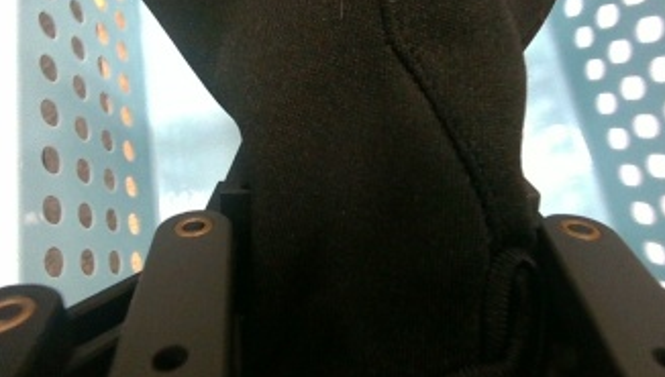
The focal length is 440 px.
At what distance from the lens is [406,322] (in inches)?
3.02

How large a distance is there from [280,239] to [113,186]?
110 millimetres

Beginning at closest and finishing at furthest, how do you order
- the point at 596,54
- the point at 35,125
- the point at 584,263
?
the point at 584,263 < the point at 35,125 < the point at 596,54

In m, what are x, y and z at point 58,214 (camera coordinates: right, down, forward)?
(-0.082, 0.008, 0.132)

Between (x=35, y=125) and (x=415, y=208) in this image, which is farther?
(x=35, y=125)

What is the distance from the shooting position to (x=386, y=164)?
0.251 ft

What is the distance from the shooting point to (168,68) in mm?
203

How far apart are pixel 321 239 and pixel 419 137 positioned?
2.5 centimetres

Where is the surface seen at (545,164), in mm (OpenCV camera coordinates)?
(93, -11, 191)

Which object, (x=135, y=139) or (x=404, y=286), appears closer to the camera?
(x=404, y=286)

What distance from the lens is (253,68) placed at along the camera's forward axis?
3.17 inches

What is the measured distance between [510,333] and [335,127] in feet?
0.15

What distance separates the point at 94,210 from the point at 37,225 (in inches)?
1.04

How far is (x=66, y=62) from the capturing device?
148mm

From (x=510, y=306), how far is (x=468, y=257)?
0.01 meters

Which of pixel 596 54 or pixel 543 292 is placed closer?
pixel 543 292

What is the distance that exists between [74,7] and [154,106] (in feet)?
0.17

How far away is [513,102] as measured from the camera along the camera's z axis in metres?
0.08

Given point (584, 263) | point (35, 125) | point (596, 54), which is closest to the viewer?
point (584, 263)

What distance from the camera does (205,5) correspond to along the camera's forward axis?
0.284 feet

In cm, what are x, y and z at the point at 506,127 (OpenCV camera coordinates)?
(3.1, -1.1, 7.8)

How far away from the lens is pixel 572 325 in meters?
0.06

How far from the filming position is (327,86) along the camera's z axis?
77mm
